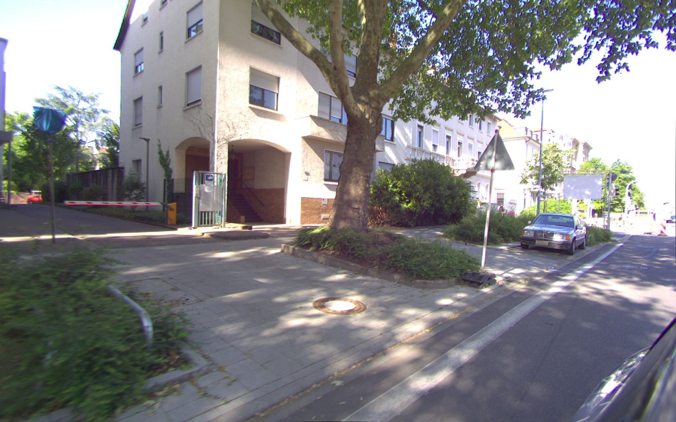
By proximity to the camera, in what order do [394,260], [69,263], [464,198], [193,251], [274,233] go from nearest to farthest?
[69,263]
[394,260]
[193,251]
[274,233]
[464,198]

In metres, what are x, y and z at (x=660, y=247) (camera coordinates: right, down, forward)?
(14.29, 1.69, 15.28)

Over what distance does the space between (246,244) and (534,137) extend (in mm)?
51811

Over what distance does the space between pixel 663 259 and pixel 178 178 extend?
2034 centimetres

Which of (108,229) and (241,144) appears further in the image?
(241,144)

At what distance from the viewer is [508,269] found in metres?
8.57

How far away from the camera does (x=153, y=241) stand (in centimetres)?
997

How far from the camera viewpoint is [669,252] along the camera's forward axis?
13.3 meters

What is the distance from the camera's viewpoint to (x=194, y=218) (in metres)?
13.2

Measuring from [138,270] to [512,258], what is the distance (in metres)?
9.58

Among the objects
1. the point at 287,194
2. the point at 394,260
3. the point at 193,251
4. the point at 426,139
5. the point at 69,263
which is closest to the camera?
the point at 69,263

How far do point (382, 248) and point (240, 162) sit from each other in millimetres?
16834

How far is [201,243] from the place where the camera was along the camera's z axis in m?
9.87

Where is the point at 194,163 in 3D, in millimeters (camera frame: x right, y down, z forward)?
(-8062, -2442, 20279)

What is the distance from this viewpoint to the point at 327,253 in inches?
311

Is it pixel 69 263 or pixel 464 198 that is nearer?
pixel 69 263

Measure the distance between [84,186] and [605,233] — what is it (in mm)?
37005

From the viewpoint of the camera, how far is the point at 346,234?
7717 millimetres

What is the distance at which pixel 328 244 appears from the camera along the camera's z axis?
26.5 feet

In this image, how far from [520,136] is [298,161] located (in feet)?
139

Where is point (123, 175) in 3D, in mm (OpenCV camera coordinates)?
(-14290, -2080, 23743)

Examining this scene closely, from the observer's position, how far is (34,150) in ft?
132

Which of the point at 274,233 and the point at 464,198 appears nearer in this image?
the point at 274,233
